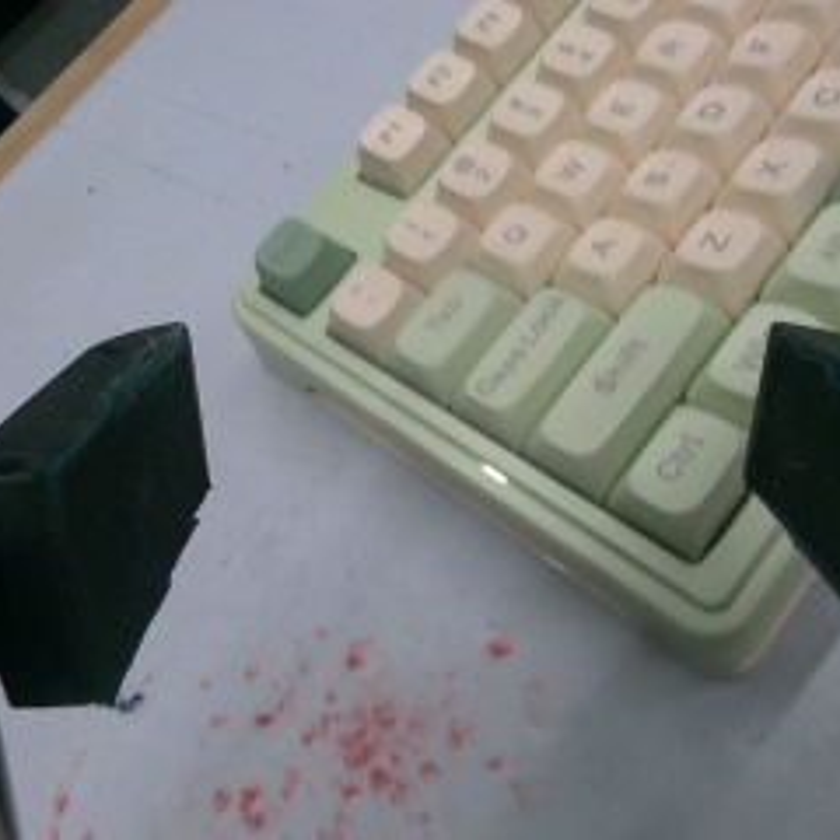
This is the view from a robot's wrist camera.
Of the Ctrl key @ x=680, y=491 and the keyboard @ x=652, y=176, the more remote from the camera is the keyboard.
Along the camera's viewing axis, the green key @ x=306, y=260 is 17 cm out.
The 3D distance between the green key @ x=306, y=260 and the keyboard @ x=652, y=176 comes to 8 cm.
